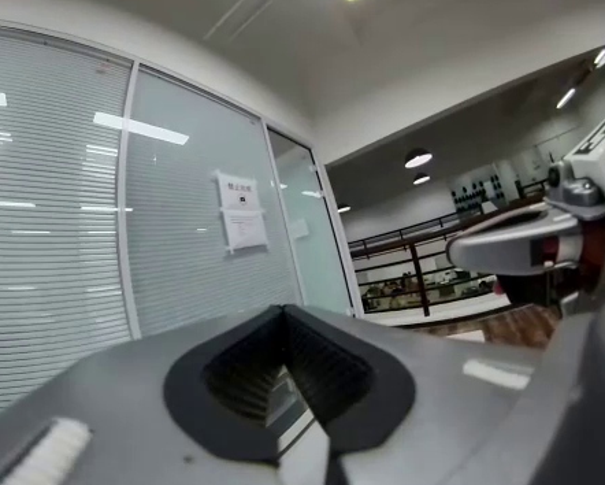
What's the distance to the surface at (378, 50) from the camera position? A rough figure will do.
The range from the camera to the surface at (378, 50) is 1.8 meters.
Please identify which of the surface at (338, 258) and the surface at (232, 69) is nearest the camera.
Of the surface at (338, 258) and the surface at (232, 69), nearest the camera position is the surface at (232, 69).
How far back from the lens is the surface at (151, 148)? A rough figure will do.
The distance from the camera to the surface at (151, 148) is 0.8 meters.
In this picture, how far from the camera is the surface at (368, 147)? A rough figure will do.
Measured from the camera, the surface at (368, 147) is 2.2 meters away.
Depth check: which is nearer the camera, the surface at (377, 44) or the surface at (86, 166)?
When the surface at (377, 44) and the surface at (86, 166) are compared by distance to the camera, the closer is the surface at (86, 166).
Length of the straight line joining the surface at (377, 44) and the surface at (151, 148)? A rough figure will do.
The distance from the surface at (377, 44) to the surface at (151, 148) is 2.8 meters.
